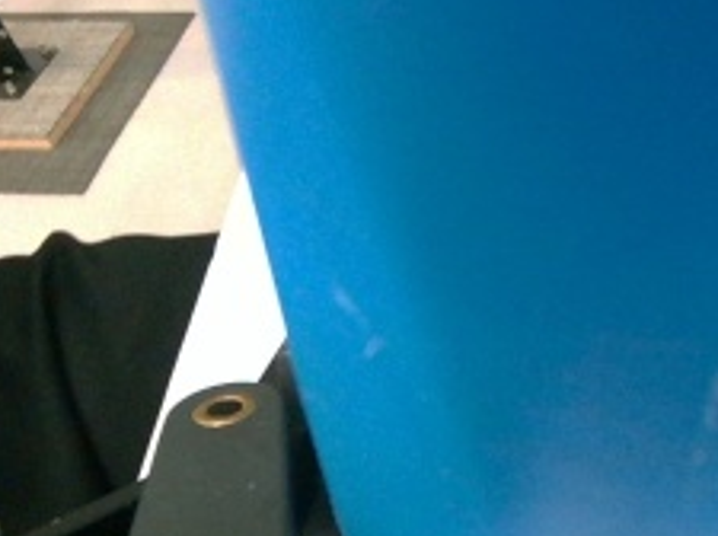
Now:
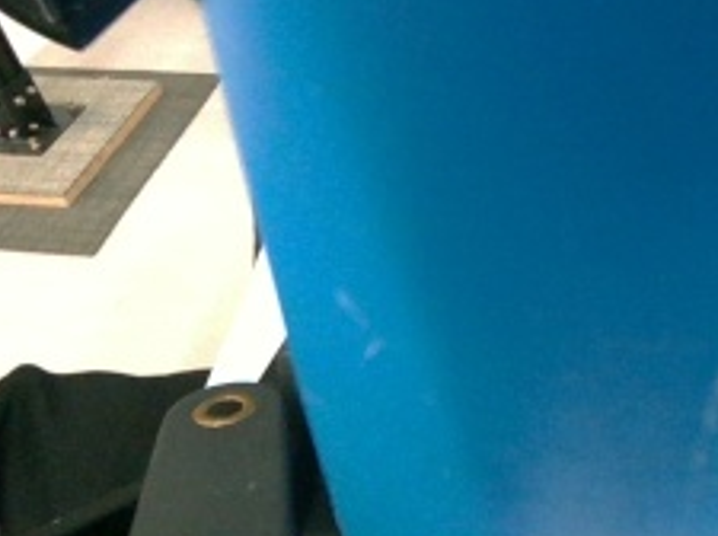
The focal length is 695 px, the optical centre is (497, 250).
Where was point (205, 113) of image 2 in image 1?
[180, 51]
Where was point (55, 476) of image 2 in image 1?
[99, 316]
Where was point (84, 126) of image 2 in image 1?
[59, 68]
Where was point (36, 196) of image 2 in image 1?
[19, 139]
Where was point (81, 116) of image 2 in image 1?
[55, 59]
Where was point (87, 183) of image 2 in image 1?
[69, 125]
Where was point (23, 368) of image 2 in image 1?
[57, 236]
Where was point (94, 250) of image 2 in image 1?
[82, 189]
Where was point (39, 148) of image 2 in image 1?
[16, 92]
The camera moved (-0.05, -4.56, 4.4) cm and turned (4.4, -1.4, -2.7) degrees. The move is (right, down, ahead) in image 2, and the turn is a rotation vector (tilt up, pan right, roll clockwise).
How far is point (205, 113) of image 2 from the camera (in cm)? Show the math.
Same point in image 1: (180, 51)
Lens distortion: small
With the camera's turn undone = (180, 51) rotated by (-4.4, 1.4, 2.7) degrees = (214, 96)
Parallax in y = 96 - 113 = -17 px
Pixels from centre = 96 - 250 = -154 px
Depth = (focal length * move down - pixels from centre * move ahead) / parallax = (695 * (-4.56) - (-154) * 4.4) / (-17) = (-3169.2 - (-677.6)) / (-17) = -2491.6 / (-17) = 146.6 cm
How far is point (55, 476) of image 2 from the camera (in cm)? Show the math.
Same point in image 1: (99, 316)
Lens distortion: small
With the camera's turn undone = (99, 316) rotated by (-4.4, 1.4, 2.7) degrees = (114, 351)
Parallax in y = 351 - 476 = -125 px
Pixels from centre = 351 - 250 = 101 px
Depth = (focal length * move down - pixels from centre * move ahead) / parallax = (695 * (-4.56) - 101 * 4.4) / (-125) = (-3169.2 - 444.4) / (-125) = -3613.6 / (-125) = 28.9 cm
